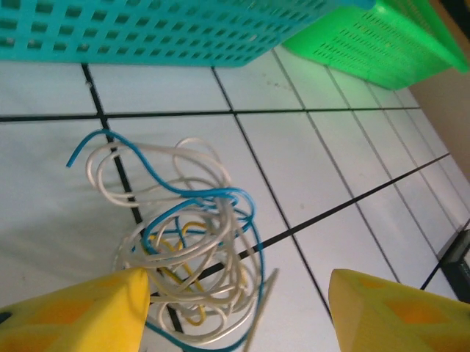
Question: If the green basket at (395, 44) were pushed to the right in the image, would it end up nearer the photo's centre?
Answer: no

Question: Sliding the green basket at (395, 44) straight sideways out of the frame, which way is the shorter trip, right or left?
Answer: right

